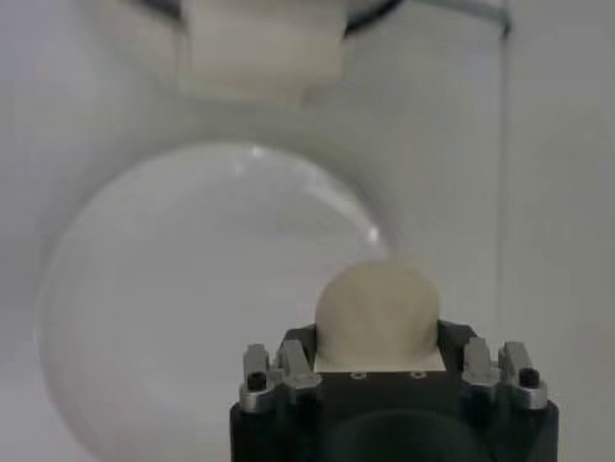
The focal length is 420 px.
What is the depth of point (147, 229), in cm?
36.7
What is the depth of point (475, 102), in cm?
51.3
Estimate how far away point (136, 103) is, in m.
0.371
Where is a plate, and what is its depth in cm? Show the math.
Location: (182, 301)
Endpoints: (79, 438), (291, 154)
Size in the image = sqrt((291 - 79)^2 + (438 - 154)^2) = 354 px
Real size ≈ 30.6 cm
Distance from the camera = focal length * real size / size in the image = 420 * 30.6 / 354 = 36.3 cm
